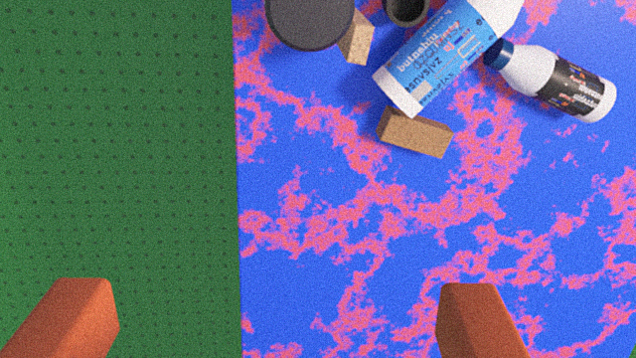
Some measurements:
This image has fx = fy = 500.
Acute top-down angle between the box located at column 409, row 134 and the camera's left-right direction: 20°
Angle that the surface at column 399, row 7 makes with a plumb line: 90°
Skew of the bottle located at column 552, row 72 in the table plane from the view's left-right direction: 25°
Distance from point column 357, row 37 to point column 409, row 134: 15 cm
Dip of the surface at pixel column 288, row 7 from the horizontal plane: 0°
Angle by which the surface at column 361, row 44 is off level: 0°
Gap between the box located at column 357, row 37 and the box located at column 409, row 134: 8 cm
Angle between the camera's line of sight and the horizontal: 61°
